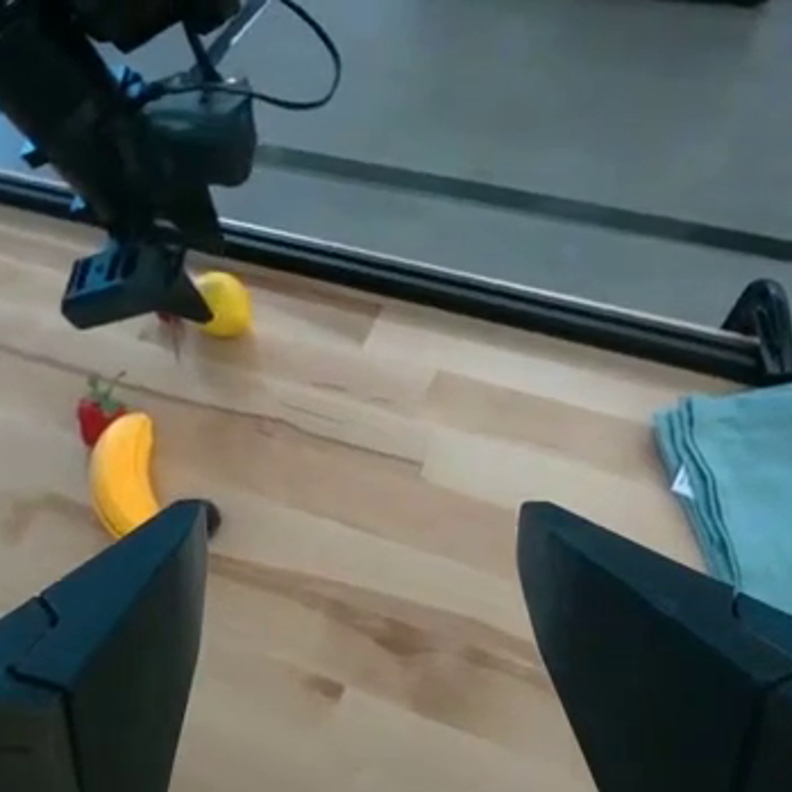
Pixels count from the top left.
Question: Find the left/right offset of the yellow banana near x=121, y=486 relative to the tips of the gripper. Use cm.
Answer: left 12.6 cm

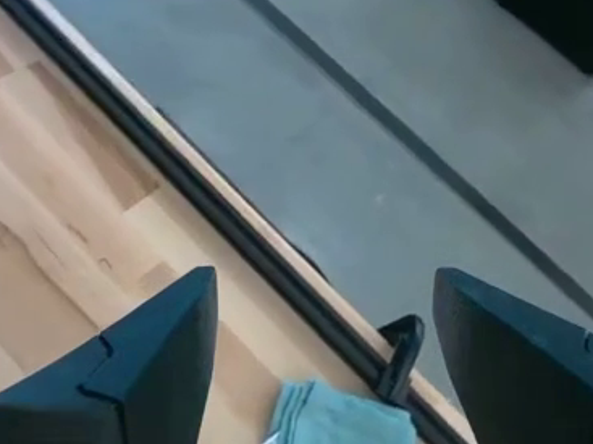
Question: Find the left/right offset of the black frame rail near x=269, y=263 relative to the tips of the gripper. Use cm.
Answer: left 3.0 cm

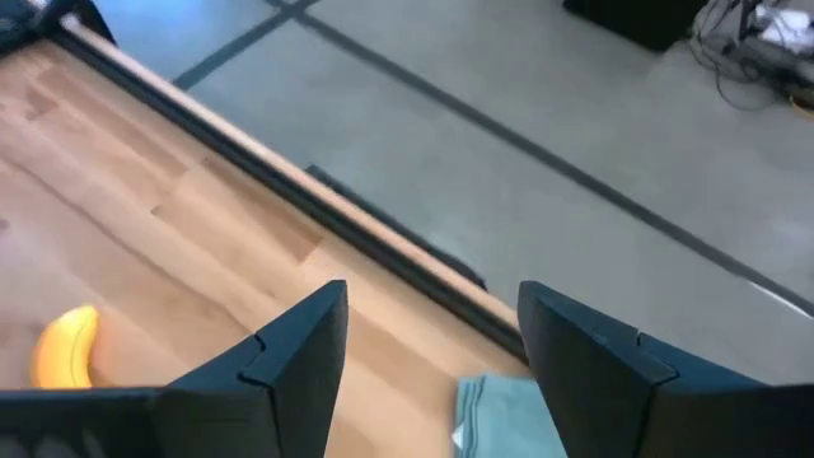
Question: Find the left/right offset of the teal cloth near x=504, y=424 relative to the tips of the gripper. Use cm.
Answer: right 7.9 cm

